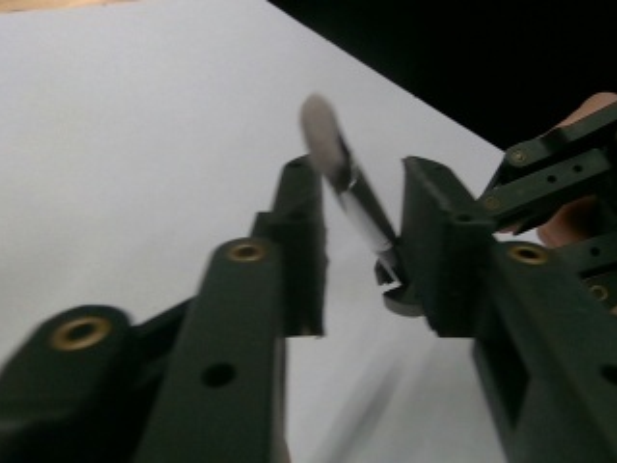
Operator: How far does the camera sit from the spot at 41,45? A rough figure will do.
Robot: Around 32 cm.
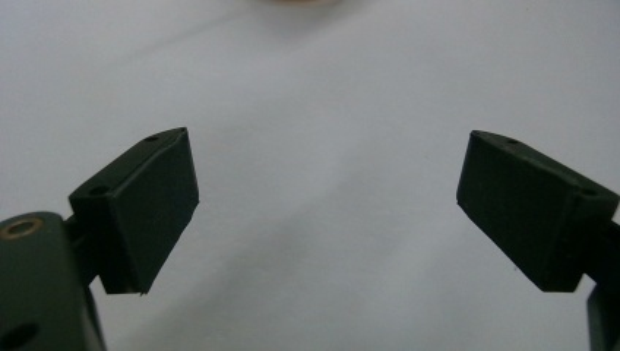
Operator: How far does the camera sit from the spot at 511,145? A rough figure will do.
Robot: Around 8 cm.
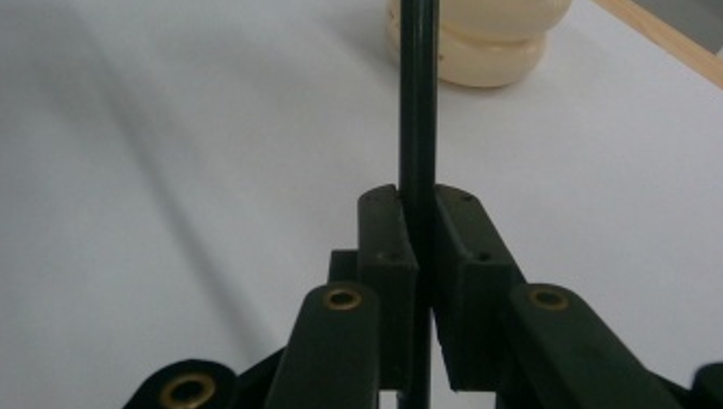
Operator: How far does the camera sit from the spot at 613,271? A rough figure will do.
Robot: Around 22 cm.
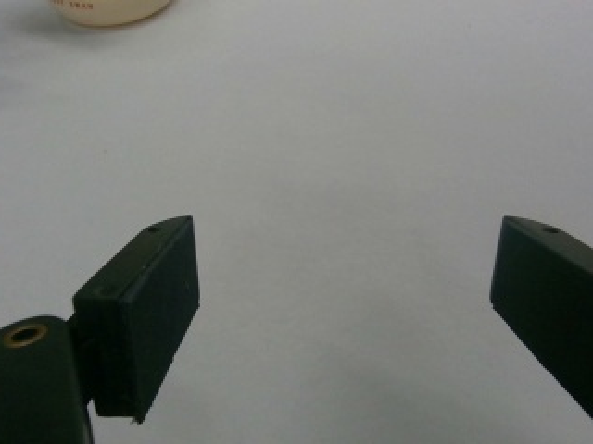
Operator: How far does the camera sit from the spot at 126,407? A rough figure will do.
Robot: Around 7 cm.
